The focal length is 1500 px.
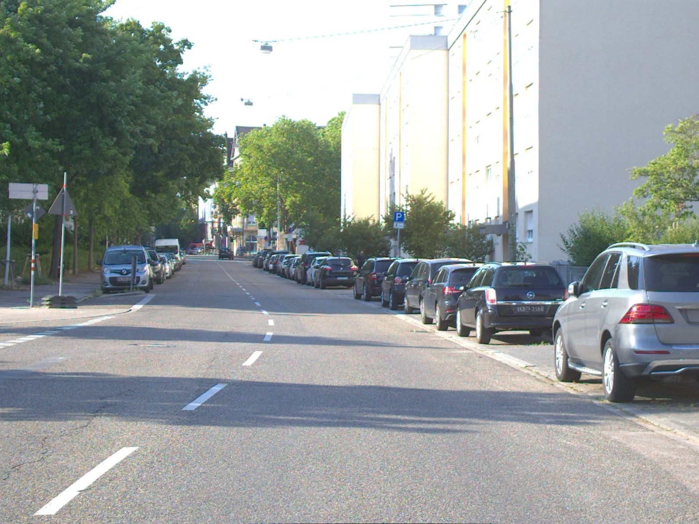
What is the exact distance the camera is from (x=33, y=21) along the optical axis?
41336 mm

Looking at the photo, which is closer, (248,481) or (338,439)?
(248,481)

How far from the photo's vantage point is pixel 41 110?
141ft

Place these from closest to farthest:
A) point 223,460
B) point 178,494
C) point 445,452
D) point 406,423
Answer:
point 178,494
point 223,460
point 445,452
point 406,423

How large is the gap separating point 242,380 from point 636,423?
527 cm

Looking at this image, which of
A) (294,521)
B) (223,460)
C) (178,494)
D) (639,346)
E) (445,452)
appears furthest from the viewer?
(639,346)

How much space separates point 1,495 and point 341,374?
10.3 m

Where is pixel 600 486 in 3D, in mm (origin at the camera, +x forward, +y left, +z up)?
(10329, -1739, -1545)

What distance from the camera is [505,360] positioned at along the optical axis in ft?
78.4

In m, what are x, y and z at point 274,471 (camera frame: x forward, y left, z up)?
(10.62, 0.53, -1.47)

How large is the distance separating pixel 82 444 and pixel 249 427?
1.87 m

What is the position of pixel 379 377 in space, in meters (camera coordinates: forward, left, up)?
(19.56, -0.40, -1.50)

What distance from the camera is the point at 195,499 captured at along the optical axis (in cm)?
930

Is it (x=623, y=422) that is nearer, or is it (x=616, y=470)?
(x=616, y=470)

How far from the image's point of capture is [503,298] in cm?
2692

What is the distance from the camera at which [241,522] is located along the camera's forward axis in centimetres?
856

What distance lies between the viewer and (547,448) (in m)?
12.5

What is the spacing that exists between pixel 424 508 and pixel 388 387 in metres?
8.80

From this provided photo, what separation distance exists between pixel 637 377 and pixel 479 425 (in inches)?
92.4

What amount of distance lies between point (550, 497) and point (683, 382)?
648cm

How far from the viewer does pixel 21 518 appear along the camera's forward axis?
28.0 ft

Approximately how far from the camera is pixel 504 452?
12.2 meters
